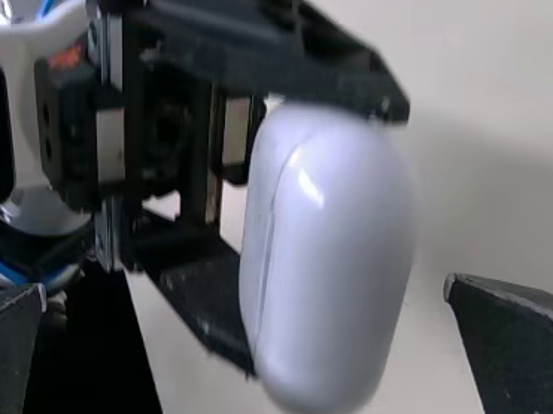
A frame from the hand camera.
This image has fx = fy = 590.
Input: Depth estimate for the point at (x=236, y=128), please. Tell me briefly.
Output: From where the picture was taken, the point at (x=236, y=128) is about 0.163 meters away.
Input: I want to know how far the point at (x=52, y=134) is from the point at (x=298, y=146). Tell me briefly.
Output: The estimated distance from the point at (x=298, y=146) to the point at (x=52, y=134) is 0.095 meters.
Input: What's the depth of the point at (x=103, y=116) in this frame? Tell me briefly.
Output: The distance between the lens and the point at (x=103, y=116) is 0.148 meters.
